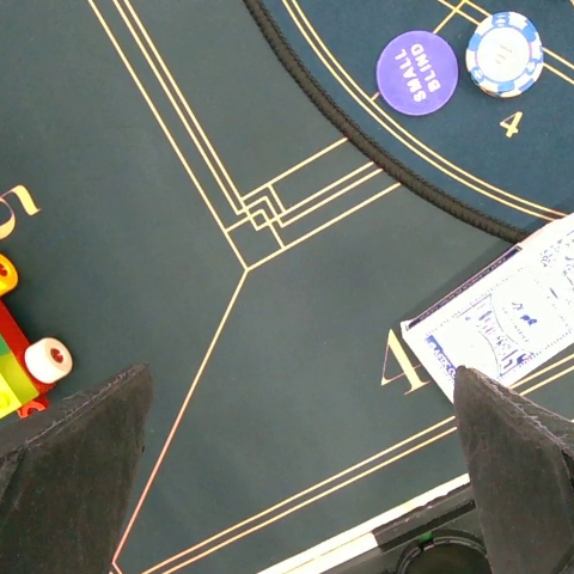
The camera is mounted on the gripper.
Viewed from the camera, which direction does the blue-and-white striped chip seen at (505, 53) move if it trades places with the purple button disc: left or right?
left
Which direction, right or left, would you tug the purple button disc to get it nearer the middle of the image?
left
